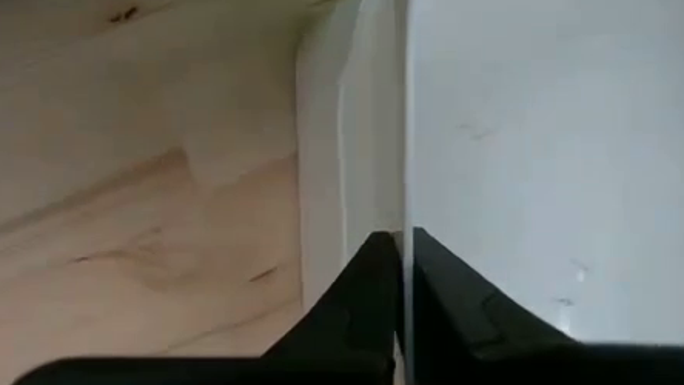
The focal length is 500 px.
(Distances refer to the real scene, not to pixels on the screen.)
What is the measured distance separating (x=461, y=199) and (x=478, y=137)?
25 millimetres

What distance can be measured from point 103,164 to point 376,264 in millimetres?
143

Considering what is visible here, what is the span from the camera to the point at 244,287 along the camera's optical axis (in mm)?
222

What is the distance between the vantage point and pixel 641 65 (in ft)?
0.660

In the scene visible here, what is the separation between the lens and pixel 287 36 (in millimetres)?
207

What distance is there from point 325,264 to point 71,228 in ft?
0.338

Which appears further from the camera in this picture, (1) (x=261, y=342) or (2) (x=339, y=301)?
(1) (x=261, y=342)

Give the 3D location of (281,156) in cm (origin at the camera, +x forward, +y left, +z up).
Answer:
(21.7, 2.7, 1.6)

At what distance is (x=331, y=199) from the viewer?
0.217 meters

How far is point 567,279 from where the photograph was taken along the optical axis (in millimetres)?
197

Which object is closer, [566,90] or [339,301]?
[339,301]

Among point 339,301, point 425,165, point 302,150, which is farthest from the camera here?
point 302,150

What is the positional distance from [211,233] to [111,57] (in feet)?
0.262

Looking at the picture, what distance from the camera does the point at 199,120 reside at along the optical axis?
200mm

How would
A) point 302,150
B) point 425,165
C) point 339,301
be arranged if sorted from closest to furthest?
point 339,301 < point 425,165 < point 302,150

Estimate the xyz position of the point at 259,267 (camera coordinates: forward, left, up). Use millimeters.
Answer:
(224, 37, -33)

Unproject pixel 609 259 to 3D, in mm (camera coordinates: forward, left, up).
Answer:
(201, -106, -27)

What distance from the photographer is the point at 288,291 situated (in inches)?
9.12

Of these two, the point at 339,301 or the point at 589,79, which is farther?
the point at 589,79

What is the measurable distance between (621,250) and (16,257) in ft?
0.767

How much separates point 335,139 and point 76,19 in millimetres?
108

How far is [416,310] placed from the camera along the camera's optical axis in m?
0.087

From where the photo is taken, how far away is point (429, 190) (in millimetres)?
188
